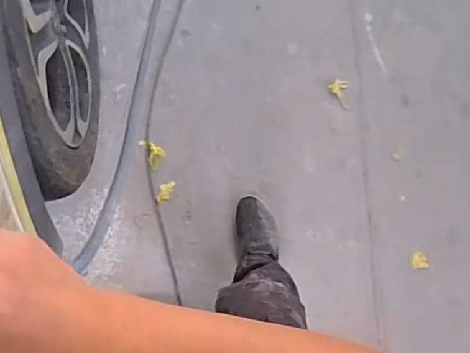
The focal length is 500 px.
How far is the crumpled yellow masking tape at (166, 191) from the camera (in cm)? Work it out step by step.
Opposite edges: (175, 182), (158, 202)
Real span: about 6.6 cm
Span in the image = sqrt((175 - 158)^2 + (202 - 182)^2) = 26 px
Distance from the camera = focal length * real span / span in the image = 500 * 6.6 / 26 = 126.9 cm
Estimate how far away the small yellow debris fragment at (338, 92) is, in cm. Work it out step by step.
Opposite edges: (329, 84), (347, 108)
Real span: about 7.7 cm
Span in the image = sqrt((347 - 329)^2 + (108 - 84)^2) = 30 px
Distance from the camera = focal length * real span / span in the image = 500 * 7.7 / 30 = 128.3 cm
